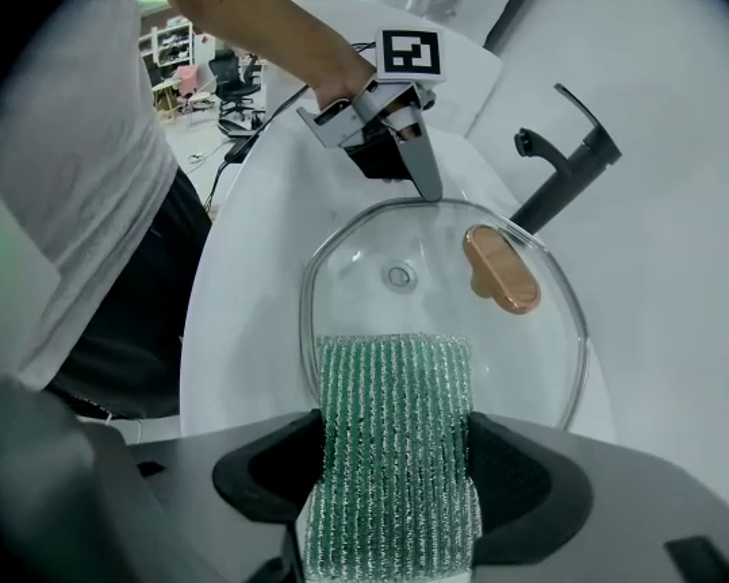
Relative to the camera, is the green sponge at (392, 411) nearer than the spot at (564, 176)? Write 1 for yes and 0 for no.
1
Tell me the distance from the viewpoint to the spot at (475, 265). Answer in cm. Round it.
13cm
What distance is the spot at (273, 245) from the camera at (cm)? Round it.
17cm
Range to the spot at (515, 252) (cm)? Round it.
12cm
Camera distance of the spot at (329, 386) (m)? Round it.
0.09m
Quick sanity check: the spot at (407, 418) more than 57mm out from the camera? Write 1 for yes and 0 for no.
1
